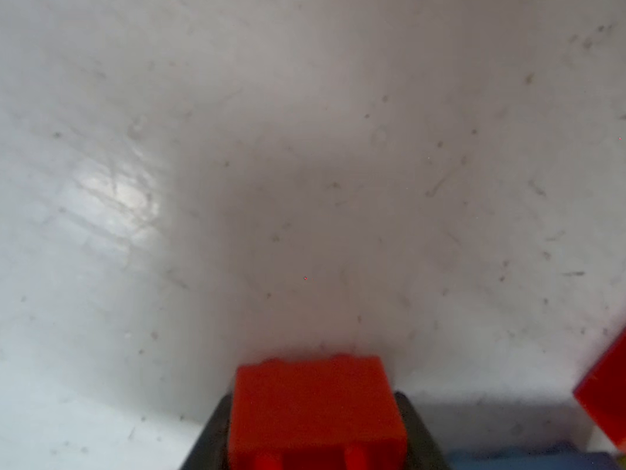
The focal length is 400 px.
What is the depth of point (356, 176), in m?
0.080
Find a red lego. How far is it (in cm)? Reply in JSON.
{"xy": [317, 429], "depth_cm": 7.4}
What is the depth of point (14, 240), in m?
0.077
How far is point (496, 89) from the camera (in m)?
0.077
